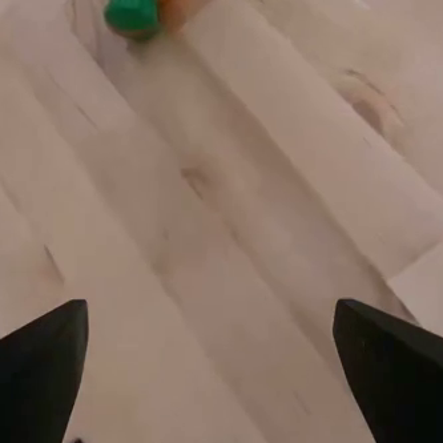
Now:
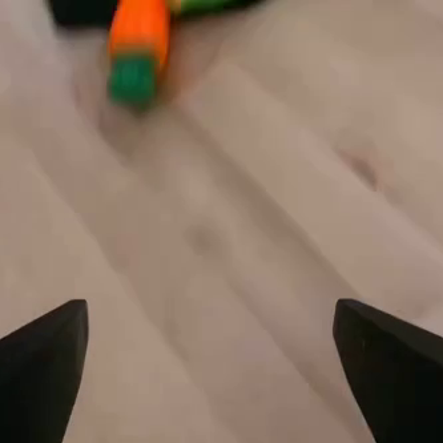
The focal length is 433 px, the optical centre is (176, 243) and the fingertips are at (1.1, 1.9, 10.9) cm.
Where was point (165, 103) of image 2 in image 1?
[168, 31]
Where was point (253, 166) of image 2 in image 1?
[255, 104]
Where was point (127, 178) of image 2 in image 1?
[123, 111]
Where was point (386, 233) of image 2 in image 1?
[386, 179]
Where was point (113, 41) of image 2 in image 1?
out of view
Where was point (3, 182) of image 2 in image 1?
out of view
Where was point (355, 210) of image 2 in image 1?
[357, 154]
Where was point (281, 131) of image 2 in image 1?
[286, 67]
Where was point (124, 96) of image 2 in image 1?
[123, 23]
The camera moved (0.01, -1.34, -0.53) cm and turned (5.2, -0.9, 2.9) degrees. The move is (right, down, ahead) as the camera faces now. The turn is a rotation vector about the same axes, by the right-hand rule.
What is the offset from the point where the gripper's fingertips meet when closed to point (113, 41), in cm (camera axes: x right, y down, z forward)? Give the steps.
Same point in image 1: out of view, so can't triangulate
Depth ≈ 26.1 cm
Right of the camera = (x - centre x) · depth / focal length = (113 - 176) · 26.1 / 433 = -3.8 cm
Down from the camera = (y - centre y) · depth / focal length = (41 - 243) · 26.1 / 433 = -12.2 cm
Offset = (right, down, depth) - fingertips = (-3.8, -12.2, 26.1) - (1.1, 1.9, 10.9) = (-4.9, -14.1, 15.2) cm
Between the fingers? no
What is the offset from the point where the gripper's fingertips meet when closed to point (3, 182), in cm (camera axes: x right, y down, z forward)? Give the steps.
Same point in image 1: out of view, so can't triangulate
Depth ≈ 30.8 cm
Right of the camera = (x - centre x) · depth / focal length = (3 - 176) · 30.8 / 433 = -12.3 cm
Down from the camera = (y - centre y) · depth / focal length = (182 - 243) · 30.8 / 433 = -4.3 cm
Offset = (right, down, depth) - fingertips = (-12.3, -4.3, 30.8) - (1.1, 1.9, 10.9) = (-13.4, -6.2, 19.9) cm
Between the fingers? no
